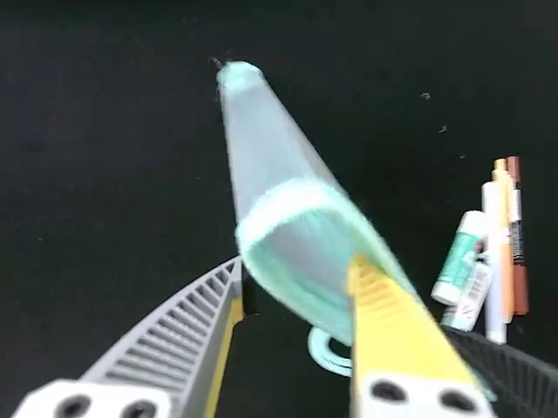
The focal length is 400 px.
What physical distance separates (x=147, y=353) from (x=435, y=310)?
0.990ft

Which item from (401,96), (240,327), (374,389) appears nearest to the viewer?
(374,389)

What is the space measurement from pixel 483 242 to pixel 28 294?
1.200 ft

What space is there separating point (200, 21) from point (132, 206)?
0.560ft

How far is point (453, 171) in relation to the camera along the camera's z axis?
1.178 feet

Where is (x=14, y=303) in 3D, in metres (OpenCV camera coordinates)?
(-0.181, 0.070, 0.282)

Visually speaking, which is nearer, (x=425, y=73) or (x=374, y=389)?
(x=374, y=389)

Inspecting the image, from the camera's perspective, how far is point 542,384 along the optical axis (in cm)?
14.4

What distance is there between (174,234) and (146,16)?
186 mm

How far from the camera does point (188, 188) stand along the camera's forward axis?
31.7 centimetres

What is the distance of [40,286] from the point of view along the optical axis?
0.940 ft

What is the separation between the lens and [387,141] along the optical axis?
35.4 cm

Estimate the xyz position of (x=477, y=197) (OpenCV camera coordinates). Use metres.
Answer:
(0.187, -0.007, 0.358)

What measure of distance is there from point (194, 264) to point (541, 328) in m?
0.30

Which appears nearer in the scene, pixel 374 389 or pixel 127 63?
pixel 374 389

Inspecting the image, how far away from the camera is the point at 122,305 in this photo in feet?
0.96

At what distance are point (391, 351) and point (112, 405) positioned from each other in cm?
5.7

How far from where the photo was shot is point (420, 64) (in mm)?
373

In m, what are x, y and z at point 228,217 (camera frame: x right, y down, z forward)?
(-0.033, 0.010, 0.319)

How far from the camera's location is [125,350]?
85 mm

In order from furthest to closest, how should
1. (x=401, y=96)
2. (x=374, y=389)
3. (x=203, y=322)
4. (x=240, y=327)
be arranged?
(x=401, y=96) → (x=240, y=327) → (x=203, y=322) → (x=374, y=389)

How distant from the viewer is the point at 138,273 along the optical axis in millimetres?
299
